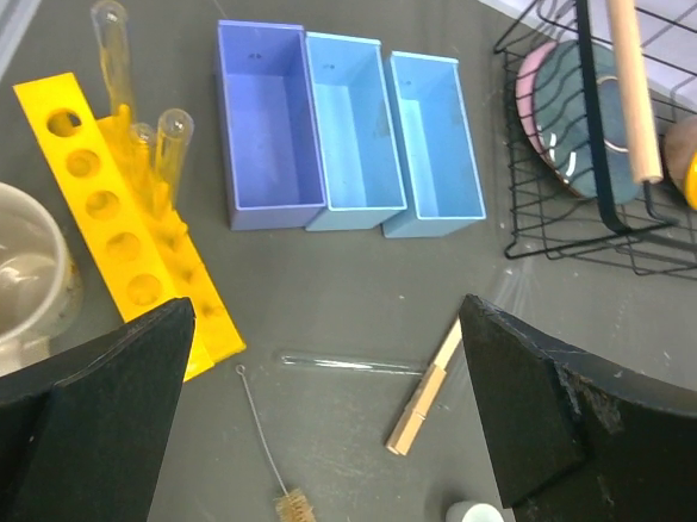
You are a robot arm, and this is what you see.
- From the camera's view, which way, left or right, would the gripper need to slide to meet the white mug at x=7, y=278?
- left
- A curtain is lowered over the photo from its top edge. Which of the white mug at x=7, y=278 or the test tube at x=107, y=14 gets covered first?
- the test tube
- If a loop walks image rows from top to bottom, which of the test tube at x=107, y=14 or the white mug at x=7, y=278 does it hit first?
- the test tube
- Judging by the camera image, is 'the gripper is not to the left of the white mug at x=7, y=278' true or false?
- true
- If this photo were printed as a transparency, would the test tube at x=107, y=14 appear on the right or left when viewed face-down?
- right
